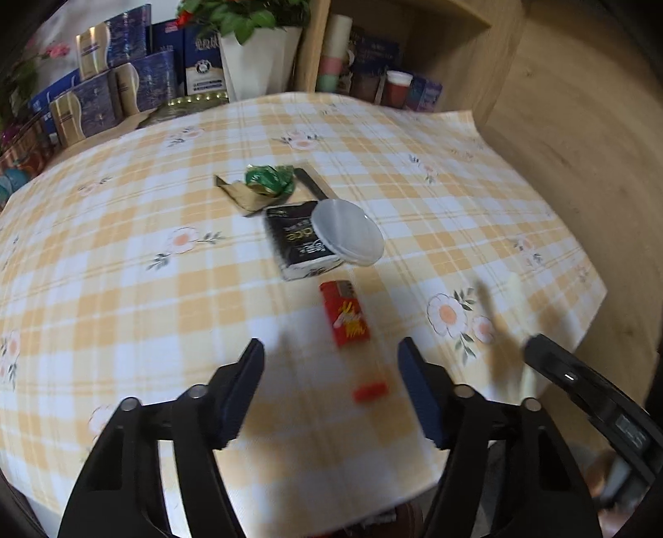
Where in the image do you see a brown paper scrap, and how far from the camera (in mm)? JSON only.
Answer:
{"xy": [243, 197], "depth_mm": 183}

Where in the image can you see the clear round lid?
(348, 234)

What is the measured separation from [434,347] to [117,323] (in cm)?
23.7

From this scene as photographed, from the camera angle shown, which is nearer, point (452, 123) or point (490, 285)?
point (490, 285)

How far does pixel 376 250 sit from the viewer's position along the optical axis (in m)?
0.205

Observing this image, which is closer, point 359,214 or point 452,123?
point 359,214

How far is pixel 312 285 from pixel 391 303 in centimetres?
6.1

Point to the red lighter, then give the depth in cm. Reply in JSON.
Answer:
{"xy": [346, 317], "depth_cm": 16.6}

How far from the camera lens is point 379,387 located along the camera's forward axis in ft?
0.485

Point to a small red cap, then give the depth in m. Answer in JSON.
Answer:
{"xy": [371, 391], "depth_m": 0.146}

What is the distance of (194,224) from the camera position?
0.661 ft

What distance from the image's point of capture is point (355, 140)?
13.39 inches

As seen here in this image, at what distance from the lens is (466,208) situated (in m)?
0.287

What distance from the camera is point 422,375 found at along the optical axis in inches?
3.24

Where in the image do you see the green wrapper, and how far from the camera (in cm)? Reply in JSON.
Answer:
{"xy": [269, 180], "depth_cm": 21.0}

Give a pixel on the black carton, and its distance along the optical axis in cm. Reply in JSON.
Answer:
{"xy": [301, 244], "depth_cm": 18.4}

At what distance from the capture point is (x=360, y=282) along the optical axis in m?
0.194

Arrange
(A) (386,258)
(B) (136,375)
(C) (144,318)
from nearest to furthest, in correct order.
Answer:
(B) (136,375) → (C) (144,318) → (A) (386,258)

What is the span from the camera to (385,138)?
0.364m

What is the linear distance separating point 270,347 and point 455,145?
51.6cm

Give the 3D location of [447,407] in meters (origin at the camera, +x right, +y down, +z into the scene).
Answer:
(0.038, 0.042, 0.067)

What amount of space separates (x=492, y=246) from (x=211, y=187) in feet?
1.042

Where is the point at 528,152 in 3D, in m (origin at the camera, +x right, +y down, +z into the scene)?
(0.524, -0.323, 0.458)
